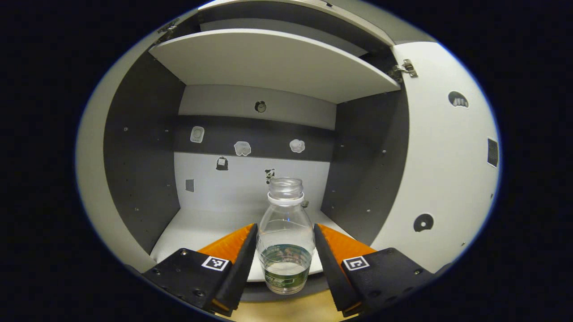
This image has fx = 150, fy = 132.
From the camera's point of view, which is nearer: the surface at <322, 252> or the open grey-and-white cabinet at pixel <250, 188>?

the surface at <322, 252>

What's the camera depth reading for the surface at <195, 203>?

about 347 mm

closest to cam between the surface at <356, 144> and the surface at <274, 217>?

the surface at <274, 217>

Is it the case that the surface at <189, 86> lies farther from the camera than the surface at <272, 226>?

yes

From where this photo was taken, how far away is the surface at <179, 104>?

about 277 mm

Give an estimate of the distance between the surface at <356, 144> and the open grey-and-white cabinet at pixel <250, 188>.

about 315 mm

